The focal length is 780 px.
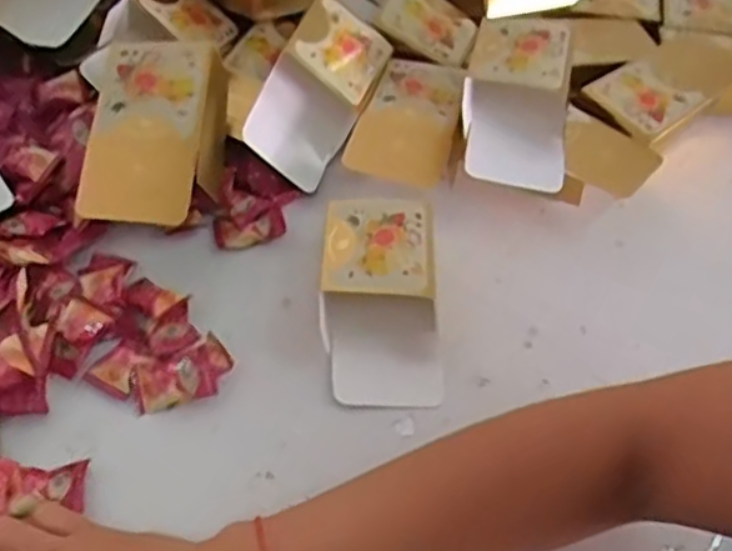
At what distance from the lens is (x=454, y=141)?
578mm

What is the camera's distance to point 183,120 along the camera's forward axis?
20.37 inches

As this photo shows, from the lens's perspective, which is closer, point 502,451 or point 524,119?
point 502,451

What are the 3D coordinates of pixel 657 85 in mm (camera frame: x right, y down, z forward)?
(235, -153, 632)

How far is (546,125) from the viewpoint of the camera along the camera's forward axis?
55.0 centimetres

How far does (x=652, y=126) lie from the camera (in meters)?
0.59

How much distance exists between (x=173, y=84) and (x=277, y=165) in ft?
0.30

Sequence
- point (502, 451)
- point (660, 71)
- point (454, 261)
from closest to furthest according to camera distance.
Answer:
point (502, 451) → point (454, 261) → point (660, 71)

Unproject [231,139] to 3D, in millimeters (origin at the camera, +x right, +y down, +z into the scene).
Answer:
(-97, -98, 569)

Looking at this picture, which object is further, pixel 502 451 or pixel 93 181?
pixel 93 181

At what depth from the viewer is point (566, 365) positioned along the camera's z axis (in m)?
0.50

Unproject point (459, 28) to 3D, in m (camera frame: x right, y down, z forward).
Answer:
(0.078, -0.208, 0.663)

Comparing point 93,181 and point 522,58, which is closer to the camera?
point 93,181

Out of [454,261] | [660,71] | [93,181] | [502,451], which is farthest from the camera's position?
[660,71]

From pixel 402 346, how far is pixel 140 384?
16.1 centimetres

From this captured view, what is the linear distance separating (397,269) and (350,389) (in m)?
0.08

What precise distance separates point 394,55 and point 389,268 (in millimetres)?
221

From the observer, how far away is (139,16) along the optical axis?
1.949 feet

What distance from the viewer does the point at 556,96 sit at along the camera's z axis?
1.792ft

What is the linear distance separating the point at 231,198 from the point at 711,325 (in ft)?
1.15

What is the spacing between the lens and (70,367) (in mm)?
476

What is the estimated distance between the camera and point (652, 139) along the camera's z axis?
0.59m

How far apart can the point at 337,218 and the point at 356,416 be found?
0.434 ft
